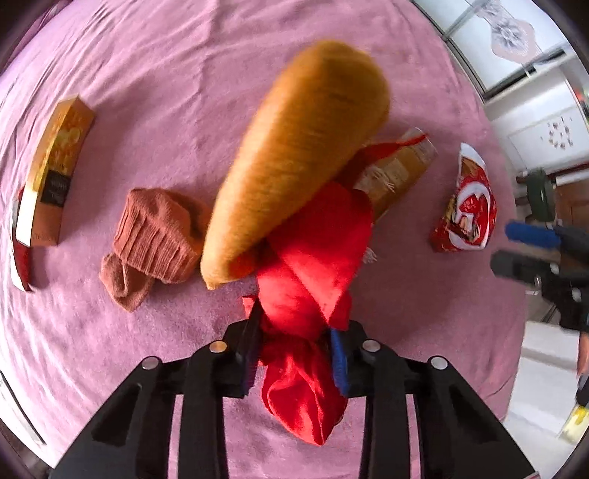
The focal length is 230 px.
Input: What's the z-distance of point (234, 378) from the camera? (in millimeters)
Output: 64 mm
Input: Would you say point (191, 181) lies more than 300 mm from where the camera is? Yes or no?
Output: no
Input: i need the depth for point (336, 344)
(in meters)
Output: 0.08 m
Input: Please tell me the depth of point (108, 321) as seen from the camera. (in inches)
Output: 5 in
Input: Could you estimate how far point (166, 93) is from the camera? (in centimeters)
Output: 13 cm
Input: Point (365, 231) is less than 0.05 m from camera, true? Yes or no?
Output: no
